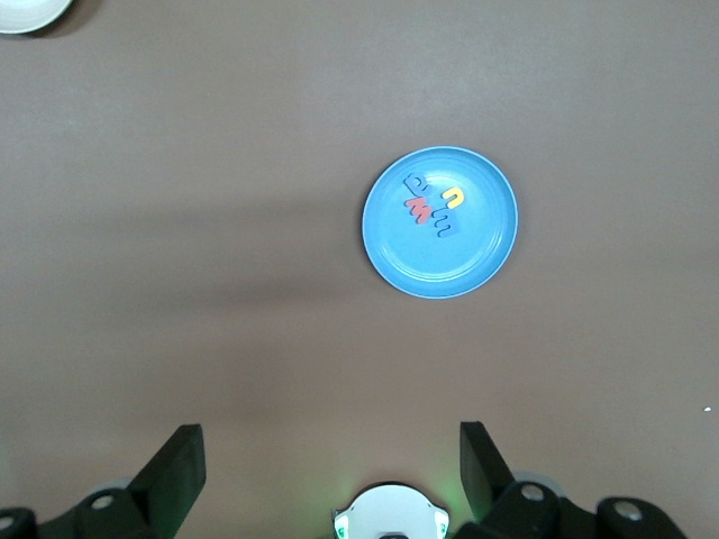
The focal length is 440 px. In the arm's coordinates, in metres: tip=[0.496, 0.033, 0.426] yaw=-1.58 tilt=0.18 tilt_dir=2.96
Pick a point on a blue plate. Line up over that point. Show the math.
Blue plate: at (440, 219)
Going straight down, the gripper lands at: (359, 222)
Gap right in the picture ≈ 0.106 m
Gap up in the picture ≈ 0.004 m
Picture right, in the arm's axes = (cos(yaw), sin(yaw)) = (cos(-1.58), sin(-1.58)) = (-0.009, -1.000)
Picture up, in the arm's axes = (-sin(yaw), cos(yaw)) = (1.000, -0.009)
Move = gap right × picture right + gap up × picture up = 0.106 × (-0.009, -1.000) + 0.004 × (1.000, -0.009) = (0.003, -0.106) m
New position = tip + move = (0.496, 0.033) + (0.003, -0.106) = (0.499, -0.073) m
Length of the move = √(0.003² + (-0.106)²) = 0.106 m
Lined up before moving (within 0.02 m)? 0.106 ≥ 0.02, so no
